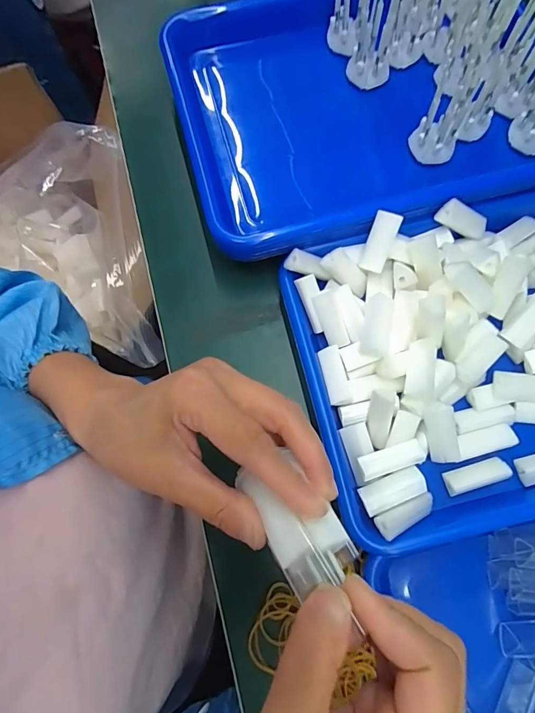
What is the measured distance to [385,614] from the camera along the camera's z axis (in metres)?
0.154

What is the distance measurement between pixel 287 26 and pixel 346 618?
0.490 meters

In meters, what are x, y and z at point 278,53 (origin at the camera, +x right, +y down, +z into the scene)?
(0.012, -0.299, 0.435)

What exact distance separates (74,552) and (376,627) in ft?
0.528

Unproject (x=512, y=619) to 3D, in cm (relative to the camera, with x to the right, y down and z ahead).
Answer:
(17.3, 18.6, 28.1)

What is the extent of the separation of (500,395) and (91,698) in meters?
0.320

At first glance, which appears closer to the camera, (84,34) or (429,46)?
(429,46)

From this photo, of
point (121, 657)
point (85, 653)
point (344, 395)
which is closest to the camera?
point (85, 653)

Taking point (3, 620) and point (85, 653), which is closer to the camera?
point (3, 620)

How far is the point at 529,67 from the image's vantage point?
0.361 meters

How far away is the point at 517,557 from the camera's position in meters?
0.282

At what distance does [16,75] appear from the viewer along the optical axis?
53.9 centimetres

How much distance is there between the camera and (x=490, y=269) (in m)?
0.324

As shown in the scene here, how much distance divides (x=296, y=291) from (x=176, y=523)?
0.218 metres

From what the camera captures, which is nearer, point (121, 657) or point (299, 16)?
point (121, 657)

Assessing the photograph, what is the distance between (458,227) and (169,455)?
29.3cm

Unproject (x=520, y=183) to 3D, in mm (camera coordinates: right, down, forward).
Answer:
(210, -142, 347)

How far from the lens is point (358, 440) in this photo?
312mm

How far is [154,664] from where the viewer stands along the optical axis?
0.263 meters

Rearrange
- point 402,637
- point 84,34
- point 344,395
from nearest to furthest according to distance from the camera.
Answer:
1. point 402,637
2. point 344,395
3. point 84,34

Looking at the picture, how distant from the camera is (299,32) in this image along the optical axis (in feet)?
1.380

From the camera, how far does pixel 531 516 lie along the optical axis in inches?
11.04

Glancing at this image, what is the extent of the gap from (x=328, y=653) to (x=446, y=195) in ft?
1.069
